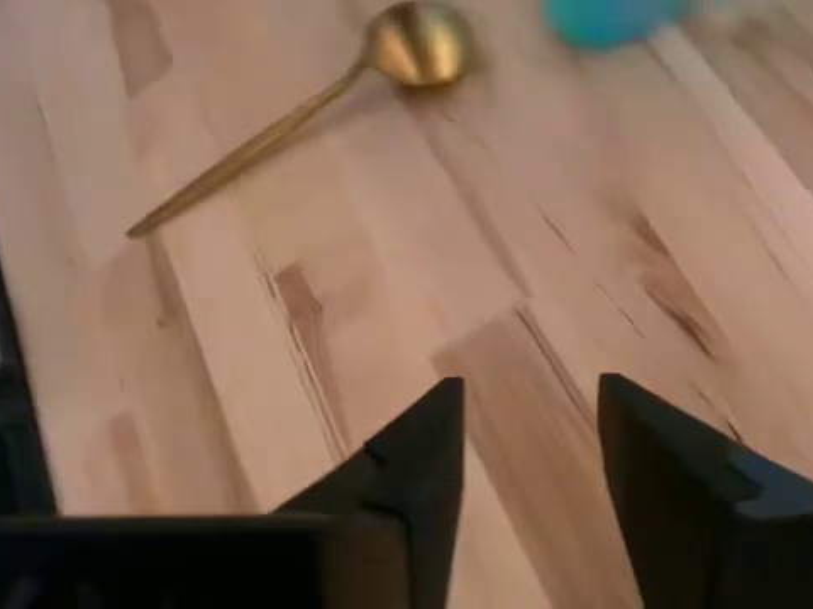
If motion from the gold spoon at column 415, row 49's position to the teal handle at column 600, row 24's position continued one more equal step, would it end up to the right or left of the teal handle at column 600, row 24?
right
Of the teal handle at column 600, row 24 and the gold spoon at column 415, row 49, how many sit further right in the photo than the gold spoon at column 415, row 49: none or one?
one
